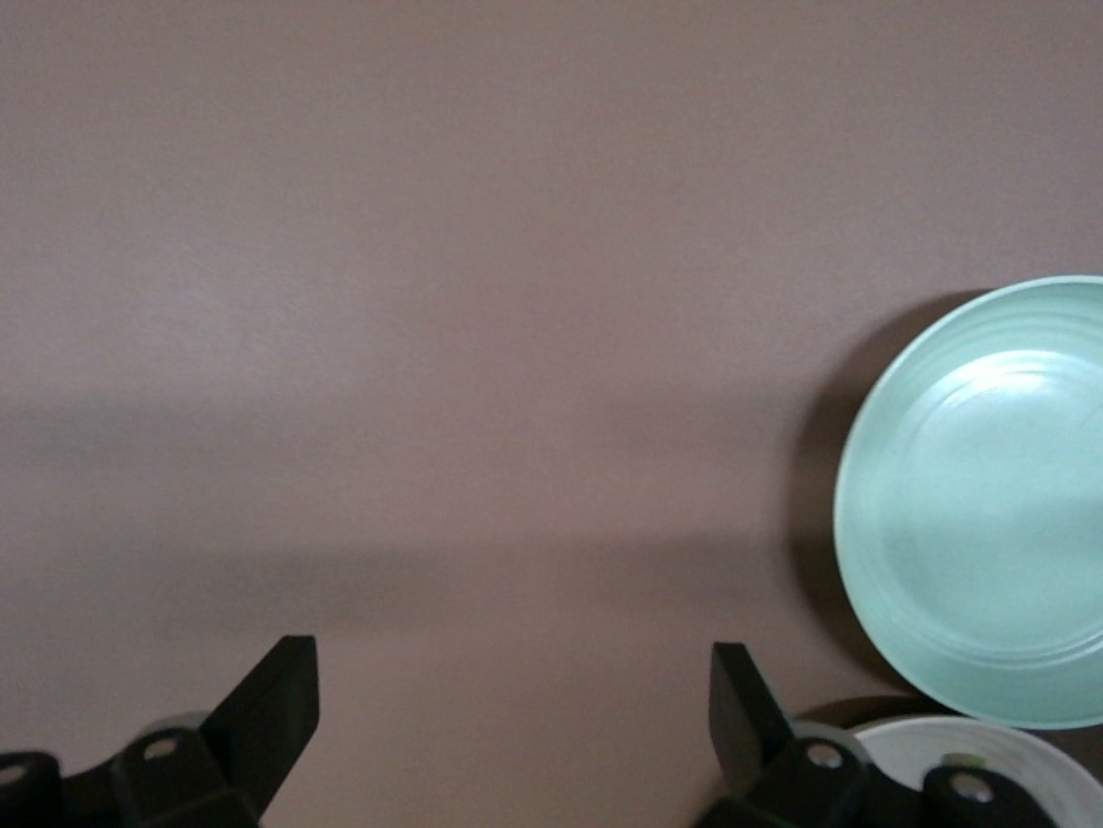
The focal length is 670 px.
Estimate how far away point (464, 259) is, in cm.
29.8
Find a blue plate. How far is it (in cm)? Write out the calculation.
Pixel: (971, 490)
Opposite edges: (968, 302), (968, 713)
Size in the image = 713 - 302 = 411 px
Physical size ≈ 18.0 cm
Distance from the camera = focal length * physical size / size in the image = 670 * 18.0 / 411 = 29.3 cm
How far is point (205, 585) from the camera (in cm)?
30.6
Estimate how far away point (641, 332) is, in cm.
30.2
